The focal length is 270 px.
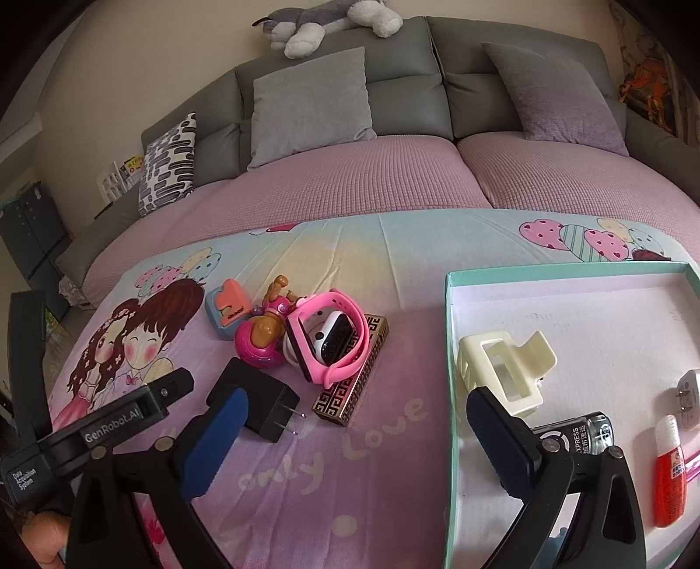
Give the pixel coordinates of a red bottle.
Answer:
(669, 477)

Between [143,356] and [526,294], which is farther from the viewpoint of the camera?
[143,356]

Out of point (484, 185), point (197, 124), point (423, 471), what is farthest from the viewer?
point (197, 124)

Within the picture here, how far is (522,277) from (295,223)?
12.01 inches

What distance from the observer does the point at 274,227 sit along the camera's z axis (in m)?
0.37

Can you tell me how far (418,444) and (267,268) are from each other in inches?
9.20

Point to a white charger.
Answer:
[688, 396]

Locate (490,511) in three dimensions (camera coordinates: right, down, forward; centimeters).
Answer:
(7.0, 10.4, 9.6)

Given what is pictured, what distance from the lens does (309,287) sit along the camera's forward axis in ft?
0.81

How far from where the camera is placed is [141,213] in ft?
3.01

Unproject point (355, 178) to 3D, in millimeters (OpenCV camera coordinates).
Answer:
(2, -233, 441)

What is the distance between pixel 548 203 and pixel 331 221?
1.075 feet

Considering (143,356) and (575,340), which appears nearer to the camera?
(575,340)

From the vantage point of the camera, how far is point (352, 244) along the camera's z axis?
27.8cm

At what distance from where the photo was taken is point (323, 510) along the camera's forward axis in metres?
0.12

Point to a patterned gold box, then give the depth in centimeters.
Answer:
(360, 377), 16.4 centimeters

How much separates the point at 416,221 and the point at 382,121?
0.61 meters

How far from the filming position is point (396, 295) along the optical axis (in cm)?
21.5

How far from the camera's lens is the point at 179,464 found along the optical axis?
58 mm

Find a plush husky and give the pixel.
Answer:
[323, 19]

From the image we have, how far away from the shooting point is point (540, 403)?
0.351 ft

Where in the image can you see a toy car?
[582,433]

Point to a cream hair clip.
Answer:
(505, 367)
